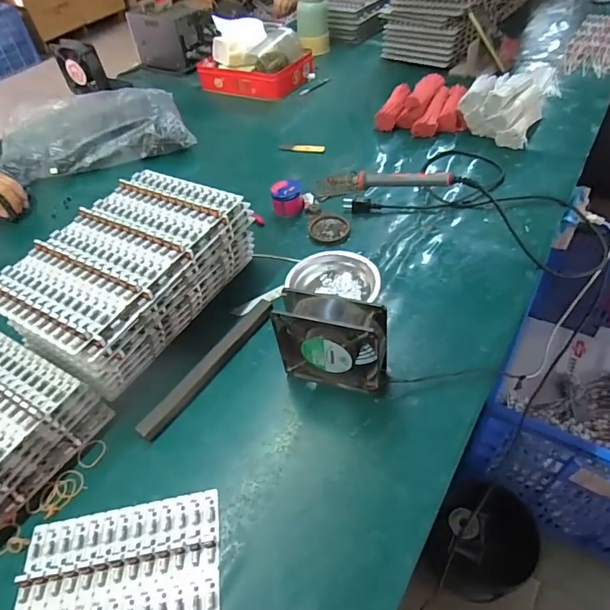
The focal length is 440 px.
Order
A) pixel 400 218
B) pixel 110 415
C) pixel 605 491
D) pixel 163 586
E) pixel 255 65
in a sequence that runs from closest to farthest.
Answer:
1. pixel 163 586
2. pixel 110 415
3. pixel 400 218
4. pixel 605 491
5. pixel 255 65

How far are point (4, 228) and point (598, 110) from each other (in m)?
1.211

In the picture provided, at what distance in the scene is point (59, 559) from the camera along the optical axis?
43.9 centimetres

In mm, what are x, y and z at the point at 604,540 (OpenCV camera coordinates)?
(637, 501, 939)

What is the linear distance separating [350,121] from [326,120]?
54mm

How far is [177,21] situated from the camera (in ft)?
3.615

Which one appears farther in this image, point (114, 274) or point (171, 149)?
point (171, 149)

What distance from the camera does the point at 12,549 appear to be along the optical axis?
45.0 cm

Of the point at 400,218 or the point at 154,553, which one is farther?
the point at 400,218

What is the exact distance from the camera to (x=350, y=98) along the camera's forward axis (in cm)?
102.4

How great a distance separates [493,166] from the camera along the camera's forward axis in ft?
2.612

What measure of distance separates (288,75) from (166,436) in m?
0.881

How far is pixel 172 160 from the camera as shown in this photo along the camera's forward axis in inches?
38.52

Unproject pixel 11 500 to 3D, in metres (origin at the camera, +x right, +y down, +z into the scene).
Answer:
(-0.317, 0.211, 0.478)

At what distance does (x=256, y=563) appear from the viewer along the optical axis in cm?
41.8

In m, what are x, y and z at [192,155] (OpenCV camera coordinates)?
(-0.251, -0.333, 0.986)

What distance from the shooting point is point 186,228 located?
1.881ft

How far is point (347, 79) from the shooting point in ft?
3.561

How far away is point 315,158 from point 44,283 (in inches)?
22.11

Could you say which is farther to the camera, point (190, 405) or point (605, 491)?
point (605, 491)

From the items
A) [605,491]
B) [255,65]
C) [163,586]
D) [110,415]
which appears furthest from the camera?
[255,65]

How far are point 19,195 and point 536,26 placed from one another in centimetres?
144.7

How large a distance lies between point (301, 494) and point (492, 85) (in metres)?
0.826
